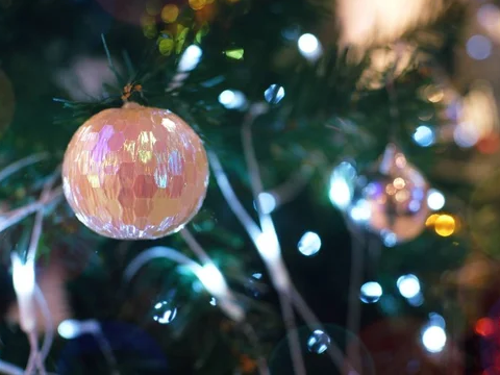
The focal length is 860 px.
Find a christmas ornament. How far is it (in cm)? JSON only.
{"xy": [134, 173], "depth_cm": 35.6}
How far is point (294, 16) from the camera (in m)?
0.463
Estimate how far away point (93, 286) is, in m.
0.485
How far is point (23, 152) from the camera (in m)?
0.435
